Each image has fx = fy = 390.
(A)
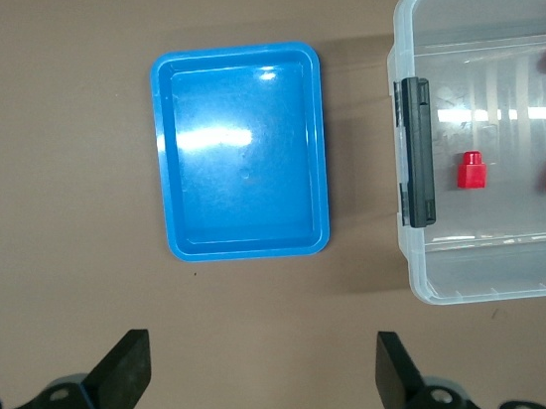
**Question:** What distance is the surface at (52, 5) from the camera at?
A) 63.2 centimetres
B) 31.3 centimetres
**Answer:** A

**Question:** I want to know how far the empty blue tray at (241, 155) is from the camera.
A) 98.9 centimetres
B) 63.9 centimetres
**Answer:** B

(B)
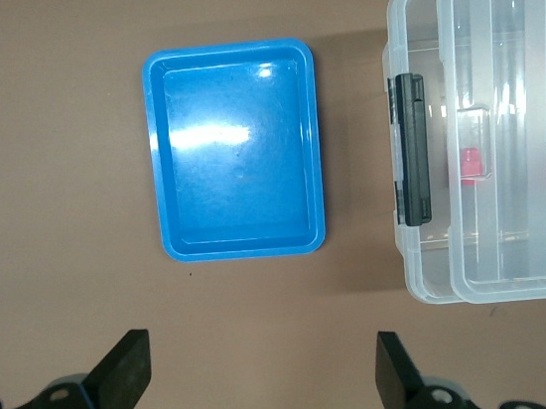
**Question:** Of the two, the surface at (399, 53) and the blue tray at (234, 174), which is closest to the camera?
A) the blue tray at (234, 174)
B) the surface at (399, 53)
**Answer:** B

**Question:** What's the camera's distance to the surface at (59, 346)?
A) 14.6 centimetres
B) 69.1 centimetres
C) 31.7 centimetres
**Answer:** B

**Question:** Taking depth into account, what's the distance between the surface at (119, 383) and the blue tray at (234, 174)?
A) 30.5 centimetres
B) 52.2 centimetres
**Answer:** B

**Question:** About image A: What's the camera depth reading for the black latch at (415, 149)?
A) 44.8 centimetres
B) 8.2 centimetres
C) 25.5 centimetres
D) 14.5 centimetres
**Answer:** A

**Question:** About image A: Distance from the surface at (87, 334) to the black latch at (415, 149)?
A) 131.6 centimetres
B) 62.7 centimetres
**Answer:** B

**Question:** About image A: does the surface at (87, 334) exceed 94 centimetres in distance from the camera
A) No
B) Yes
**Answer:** A

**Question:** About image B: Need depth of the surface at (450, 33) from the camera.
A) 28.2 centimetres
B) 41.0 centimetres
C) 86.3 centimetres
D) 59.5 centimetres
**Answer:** B

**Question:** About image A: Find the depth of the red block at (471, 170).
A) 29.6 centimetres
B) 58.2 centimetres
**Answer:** B

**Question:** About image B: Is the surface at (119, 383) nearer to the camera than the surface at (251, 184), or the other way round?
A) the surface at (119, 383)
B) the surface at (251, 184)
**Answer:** A

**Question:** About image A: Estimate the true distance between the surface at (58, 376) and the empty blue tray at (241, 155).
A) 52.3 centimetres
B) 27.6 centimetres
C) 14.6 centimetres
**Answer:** A

